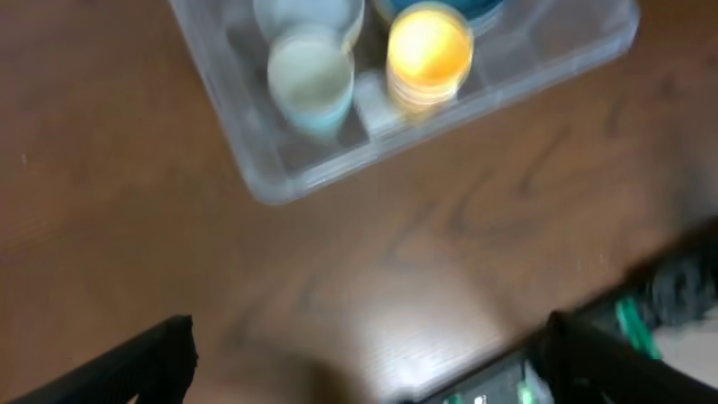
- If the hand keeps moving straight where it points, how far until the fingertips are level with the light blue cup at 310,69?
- approx. 27.8 centimeters
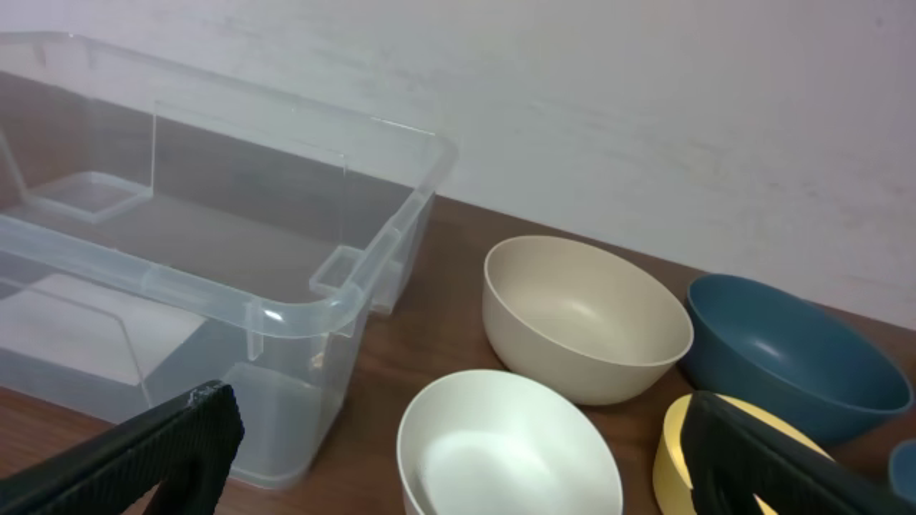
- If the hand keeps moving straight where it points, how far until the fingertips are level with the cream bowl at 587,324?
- approx. 29.2 centimeters
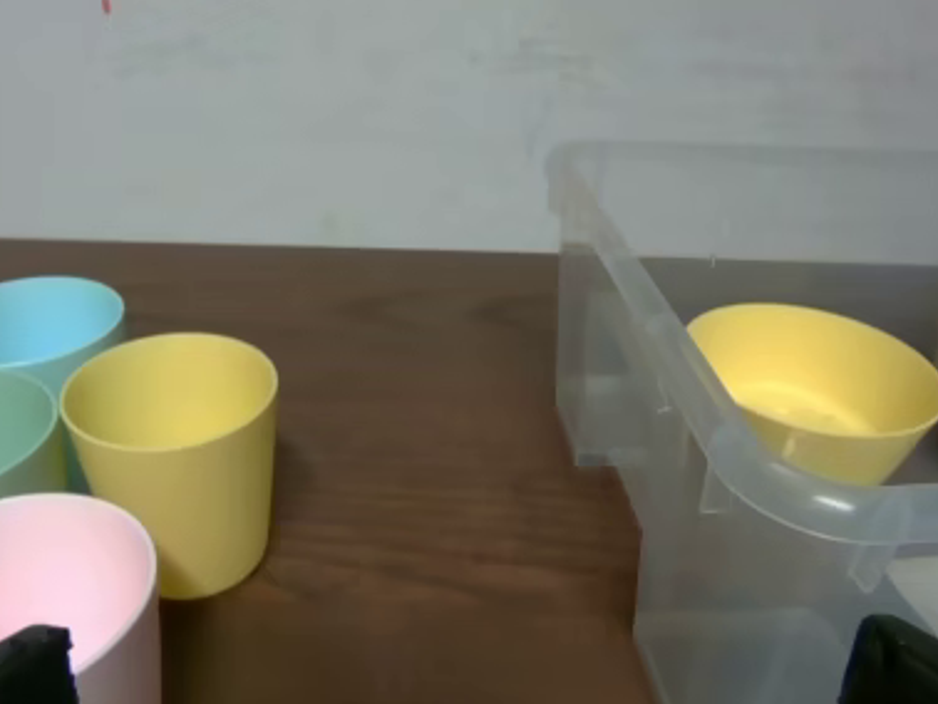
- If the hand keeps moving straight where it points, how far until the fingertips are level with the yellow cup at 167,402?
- approx. 22.3 centimeters
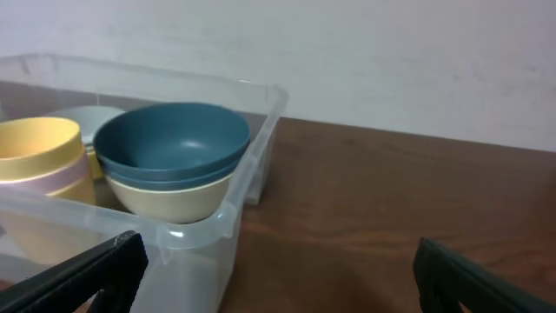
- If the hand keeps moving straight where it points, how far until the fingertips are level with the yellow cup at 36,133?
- approx. 15.5 centimeters
